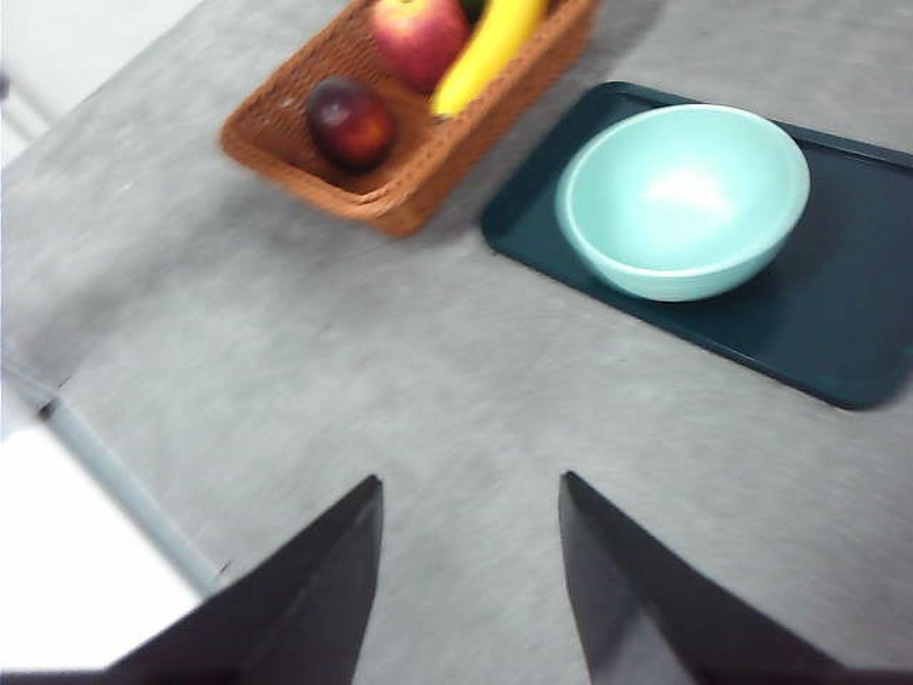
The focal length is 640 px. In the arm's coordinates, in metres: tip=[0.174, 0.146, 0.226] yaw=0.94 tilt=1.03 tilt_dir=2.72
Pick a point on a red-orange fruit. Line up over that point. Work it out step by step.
Red-orange fruit: pixel (417, 34)
Going straight down, the gripper lands at: (617, 674)
Gap right in the image ≈ -0.084 m
Gap up in the image ≈ 0.417 m
Image right, in the arm's axes = (cos(yaw), sin(yaw)) = (cos(0.94), sin(0.94)) = (0.590, 0.808)
Image up, in the arm's axes = (-sin(yaw), cos(yaw)) = (-0.808, 0.590)
Move = gap right * image right + gap up * image up = -0.084 * (0.590, 0.808) + 0.417 * (-0.808, 0.590) = (-0.386, 0.178) m
Goal = tip + move = (0.174, 0.146) + (-0.386, 0.178) = (-0.212, 0.324) m
Distance to move = sqrt((-0.386)^2 + 0.178^2) = 0.425 m
Lined up to begin with (within 0.02 m)? 0.425 >= 0.02, so no
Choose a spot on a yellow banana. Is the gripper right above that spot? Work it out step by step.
Yellow banana: pixel (485, 54)
Going straight down, the gripper lands at: (617, 674)
Gap right in the image ≈ -0.035 m
Gap up in the image ≈ 0.383 m
Image right, in the arm's axes = (cos(yaw), sin(yaw)) = (cos(0.94), sin(0.94)) = (0.590, 0.808)
Image up, in the arm's axes = (-sin(yaw), cos(yaw)) = (-0.808, 0.590)
Move = gap right * image right + gap up * image up = -0.035 * (0.590, 0.808) + 0.383 * (-0.808, 0.590) = (-0.330, 0.198) m
Goal = tip + move = (0.174, 0.146) + (-0.330, 0.198) = (-0.156, 0.344) m
Distance to move = sqrt((-0.330)^2 + 0.198^2) = 0.385 m
Lined up (within 0.02 m)? 0.385 >= 0.02, so no
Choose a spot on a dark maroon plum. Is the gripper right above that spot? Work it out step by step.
Dark maroon plum: pixel (350, 124)
Going straight down, the gripper lands at: (617, 674)
Gap right in the image ≈ -0.135 m
Gap up in the image ≈ 0.345 m
Image right, in the arm's axes = (cos(yaw), sin(yaw)) = (cos(0.94), sin(0.94)) = (0.590, 0.808)
Image up, in the arm's axes = (-sin(yaw), cos(yaw)) = (-0.808, 0.590)
Move = gap right * image right + gap up * image up = -0.135 * (0.590, 0.808) + 0.345 * (-0.808, 0.590) = (-0.358, 0.094) m
Goal = tip + move = (0.174, 0.146) + (-0.358, 0.094) = (-0.184, 0.240) m
Distance to move = sqrt((-0.358)^2 + 0.094^2) = 0.370 m
Lined up (within 0.02 m)? 0.370 >= 0.02, so no
